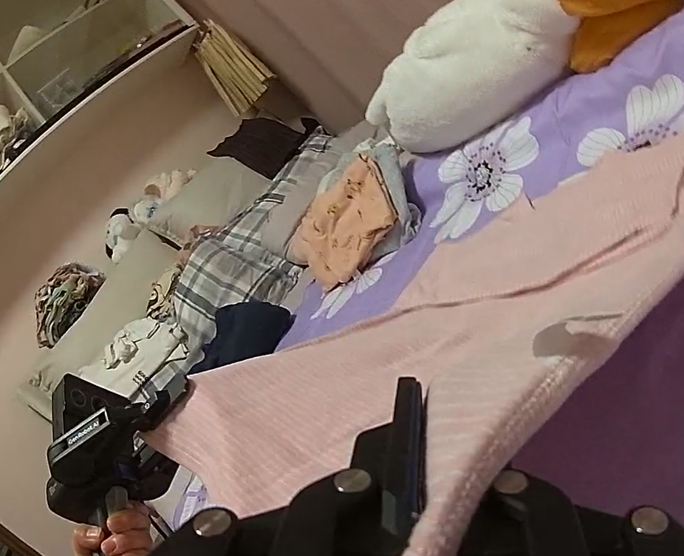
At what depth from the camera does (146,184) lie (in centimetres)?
164.0

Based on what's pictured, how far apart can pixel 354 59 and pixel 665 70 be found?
4.238 ft

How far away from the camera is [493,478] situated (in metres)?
0.082

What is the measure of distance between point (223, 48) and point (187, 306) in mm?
1109

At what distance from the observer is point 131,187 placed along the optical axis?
1617 mm

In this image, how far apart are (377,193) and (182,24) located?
1.440m

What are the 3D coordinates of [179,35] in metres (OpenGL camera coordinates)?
(-0.704, 0.961, -1.581)

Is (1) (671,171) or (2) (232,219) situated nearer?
(1) (671,171)

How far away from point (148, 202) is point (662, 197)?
5.387 ft

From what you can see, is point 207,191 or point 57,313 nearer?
point 57,313

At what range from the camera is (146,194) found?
64.04 inches

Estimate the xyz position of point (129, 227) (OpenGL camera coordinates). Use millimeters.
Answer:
(-784, 179, -1525)

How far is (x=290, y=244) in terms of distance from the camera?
120.8 cm

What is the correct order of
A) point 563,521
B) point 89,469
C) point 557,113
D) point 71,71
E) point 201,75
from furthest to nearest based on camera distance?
point 201,75, point 71,71, point 557,113, point 89,469, point 563,521

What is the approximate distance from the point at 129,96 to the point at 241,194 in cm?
70.3

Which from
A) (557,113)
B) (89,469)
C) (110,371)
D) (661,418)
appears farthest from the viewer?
(110,371)

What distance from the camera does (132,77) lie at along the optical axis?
151.8cm

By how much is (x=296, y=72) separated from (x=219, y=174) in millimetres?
515

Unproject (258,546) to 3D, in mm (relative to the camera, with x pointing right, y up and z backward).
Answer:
(-17, -48, -71)

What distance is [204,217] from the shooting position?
4.883 feet

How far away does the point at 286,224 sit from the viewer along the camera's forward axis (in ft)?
4.012

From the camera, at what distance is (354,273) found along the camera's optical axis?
33.21 inches

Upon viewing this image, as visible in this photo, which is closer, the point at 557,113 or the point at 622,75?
the point at 622,75
